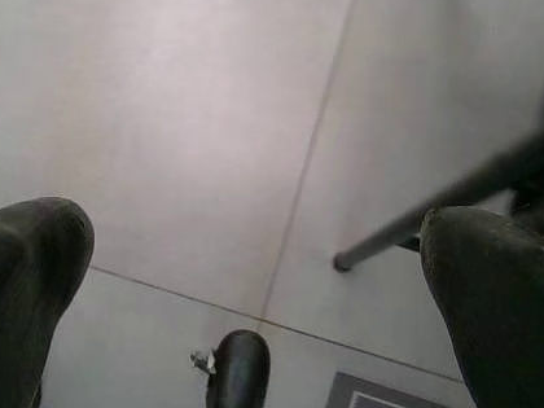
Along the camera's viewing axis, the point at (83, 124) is 0.65 m out.
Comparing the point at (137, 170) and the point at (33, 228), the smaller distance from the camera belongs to the point at (33, 228).
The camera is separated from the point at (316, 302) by 0.65 m.
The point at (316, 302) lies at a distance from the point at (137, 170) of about 0.27 m.
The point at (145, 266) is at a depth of 0.65 m.
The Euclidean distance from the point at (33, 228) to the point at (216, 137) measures 0.58 m.
